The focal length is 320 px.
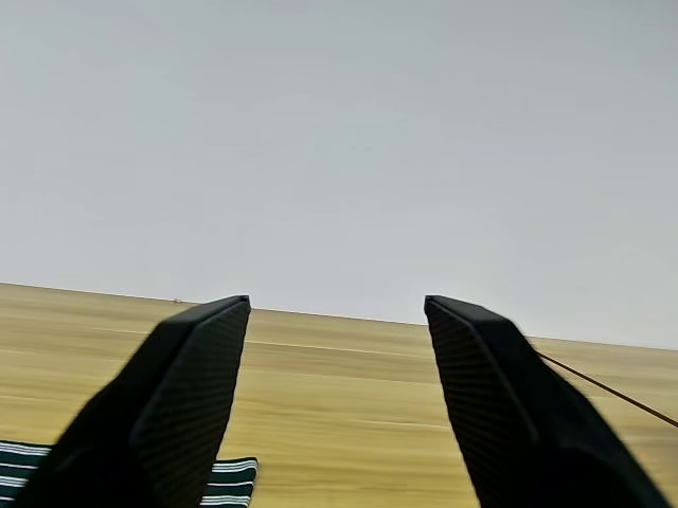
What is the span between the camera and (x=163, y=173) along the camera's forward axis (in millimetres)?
600

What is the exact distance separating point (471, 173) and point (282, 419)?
514 millimetres

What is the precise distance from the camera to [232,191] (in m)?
0.61

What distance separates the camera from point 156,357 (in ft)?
0.20

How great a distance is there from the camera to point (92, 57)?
1.793 ft

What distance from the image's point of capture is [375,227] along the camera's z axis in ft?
2.02

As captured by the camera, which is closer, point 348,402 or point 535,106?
point 348,402

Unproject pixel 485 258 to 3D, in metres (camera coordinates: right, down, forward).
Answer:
(0.285, -0.030, 0.626)

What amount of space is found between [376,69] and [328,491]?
23.75 inches

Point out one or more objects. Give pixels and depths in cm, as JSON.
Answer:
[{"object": "plain pale grey wall", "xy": [340, 127], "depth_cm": 57.4}]

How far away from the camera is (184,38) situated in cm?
54.0

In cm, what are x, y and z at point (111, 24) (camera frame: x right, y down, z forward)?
(-38.3, -42.1, 53.4)

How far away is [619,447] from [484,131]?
626 millimetres

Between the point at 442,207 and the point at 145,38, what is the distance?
592mm

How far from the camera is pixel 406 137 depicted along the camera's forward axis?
1.884 feet

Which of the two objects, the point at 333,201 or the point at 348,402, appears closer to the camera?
the point at 348,402

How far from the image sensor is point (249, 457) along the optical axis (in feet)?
0.98
